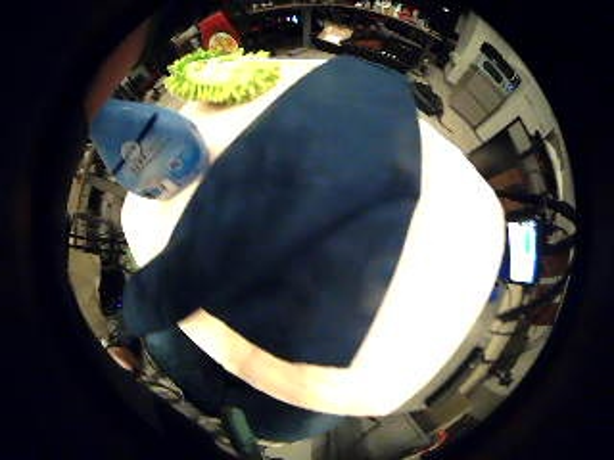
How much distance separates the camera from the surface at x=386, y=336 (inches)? 4.3 in.
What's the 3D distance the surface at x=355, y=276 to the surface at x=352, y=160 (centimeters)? 8.7 cm.
